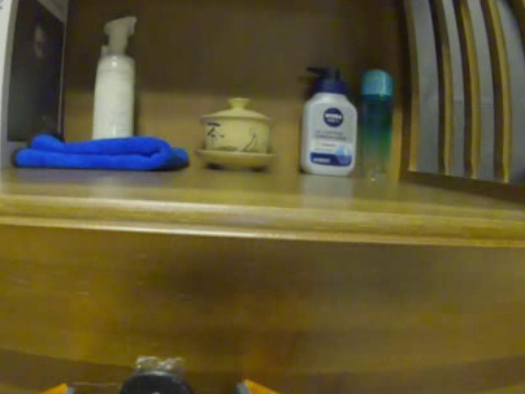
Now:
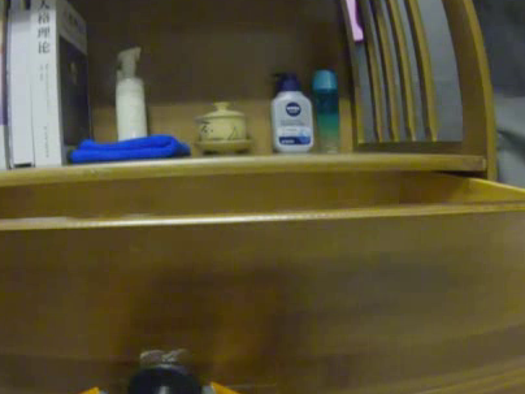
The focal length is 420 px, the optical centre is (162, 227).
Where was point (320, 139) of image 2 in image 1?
[363, 161]
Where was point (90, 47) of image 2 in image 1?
[71, 15]
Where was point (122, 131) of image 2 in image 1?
[99, 127]
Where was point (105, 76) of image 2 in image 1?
[86, 51]
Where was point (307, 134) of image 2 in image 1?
[348, 152]
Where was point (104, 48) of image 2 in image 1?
[89, 17]
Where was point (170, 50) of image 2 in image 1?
[177, 27]
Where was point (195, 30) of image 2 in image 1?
[212, 3]
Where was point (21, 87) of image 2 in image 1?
out of view
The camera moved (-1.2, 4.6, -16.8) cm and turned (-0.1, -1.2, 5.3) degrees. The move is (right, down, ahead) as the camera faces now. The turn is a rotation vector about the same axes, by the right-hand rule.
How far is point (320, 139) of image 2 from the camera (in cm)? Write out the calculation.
Same point in image 1: (363, 161)
Lens distortion: too large to triangulate
Depth by eye ≈ 59.3 cm
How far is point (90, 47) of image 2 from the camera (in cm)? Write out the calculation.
Same point in image 1: (71, 15)
Lens distortion: too large to triangulate
Depth by eye ≈ 63.3 cm
